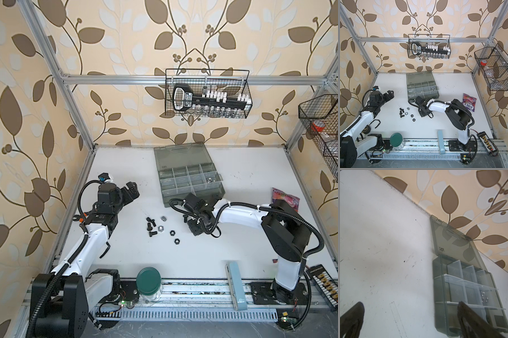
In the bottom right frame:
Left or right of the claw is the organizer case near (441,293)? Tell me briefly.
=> Relative to my fingers, the organizer case near (441,293) is on my right.
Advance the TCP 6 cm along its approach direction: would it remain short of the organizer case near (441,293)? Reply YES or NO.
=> YES
